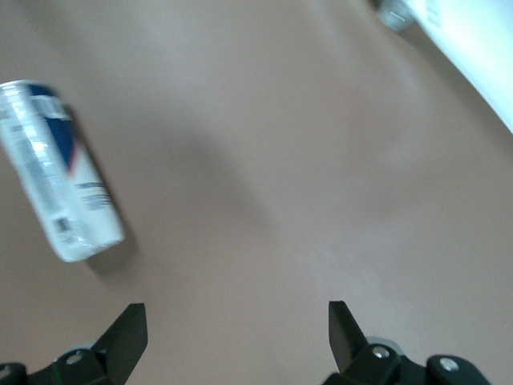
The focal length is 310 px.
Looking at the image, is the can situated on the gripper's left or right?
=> left
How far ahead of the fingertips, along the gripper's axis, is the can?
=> approx. 19.1 cm
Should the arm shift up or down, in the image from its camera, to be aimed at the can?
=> up
